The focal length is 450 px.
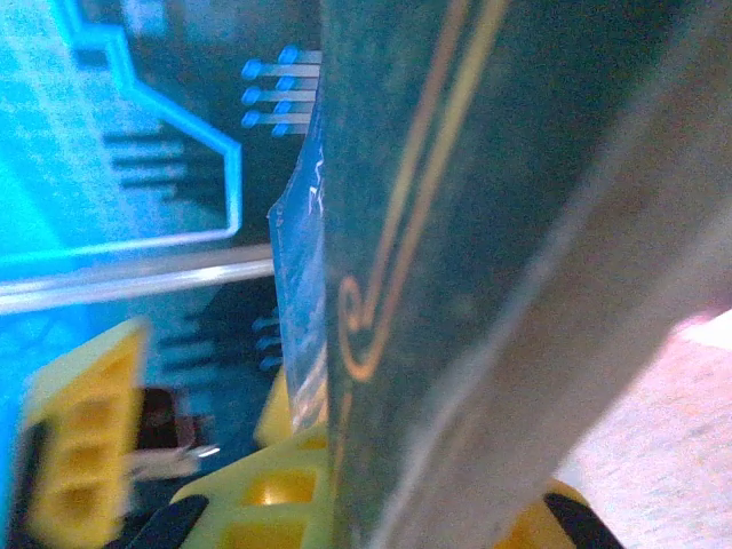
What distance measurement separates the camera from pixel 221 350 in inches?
30.65

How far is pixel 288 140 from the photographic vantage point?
60.2 centimetres

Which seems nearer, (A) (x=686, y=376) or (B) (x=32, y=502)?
(B) (x=32, y=502)

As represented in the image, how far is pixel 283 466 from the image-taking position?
72 millimetres

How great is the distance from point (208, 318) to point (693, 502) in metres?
0.729

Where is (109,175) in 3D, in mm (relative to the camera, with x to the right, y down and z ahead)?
(-332, -133, 570)

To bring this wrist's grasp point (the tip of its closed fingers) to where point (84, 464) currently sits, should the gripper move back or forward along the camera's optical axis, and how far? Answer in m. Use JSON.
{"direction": "forward", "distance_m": 0.035}

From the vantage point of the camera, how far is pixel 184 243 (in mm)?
757

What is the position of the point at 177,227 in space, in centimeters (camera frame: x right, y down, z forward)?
(-30.3, -8.3, 71.2)

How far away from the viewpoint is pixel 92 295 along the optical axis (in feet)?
2.443

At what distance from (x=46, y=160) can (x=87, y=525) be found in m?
0.537

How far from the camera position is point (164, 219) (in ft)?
2.242

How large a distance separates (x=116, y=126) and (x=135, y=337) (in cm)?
46.3

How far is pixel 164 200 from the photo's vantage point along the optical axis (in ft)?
2.116

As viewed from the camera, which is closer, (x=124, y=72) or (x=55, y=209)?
(x=124, y=72)

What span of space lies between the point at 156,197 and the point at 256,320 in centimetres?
28.3

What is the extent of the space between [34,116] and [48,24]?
0.113m

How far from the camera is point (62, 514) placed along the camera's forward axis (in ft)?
0.392

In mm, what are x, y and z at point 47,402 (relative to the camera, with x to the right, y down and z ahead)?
(-88, 34, 122)

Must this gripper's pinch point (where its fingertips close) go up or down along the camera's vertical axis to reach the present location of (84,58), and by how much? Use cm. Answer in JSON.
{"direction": "up", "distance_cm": 24.7}

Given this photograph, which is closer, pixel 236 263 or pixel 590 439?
pixel 590 439

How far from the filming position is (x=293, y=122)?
576 millimetres

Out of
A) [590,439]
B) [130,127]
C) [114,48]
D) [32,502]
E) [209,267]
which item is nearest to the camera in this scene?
[32,502]

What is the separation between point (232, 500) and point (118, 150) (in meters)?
0.585

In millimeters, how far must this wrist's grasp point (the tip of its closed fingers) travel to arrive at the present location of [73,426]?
92

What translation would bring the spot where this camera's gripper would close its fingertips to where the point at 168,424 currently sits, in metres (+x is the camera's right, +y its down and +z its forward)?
(-0.102, 0.039, 0.133)

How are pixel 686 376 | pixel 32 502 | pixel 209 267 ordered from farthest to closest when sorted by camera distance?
pixel 209 267
pixel 686 376
pixel 32 502
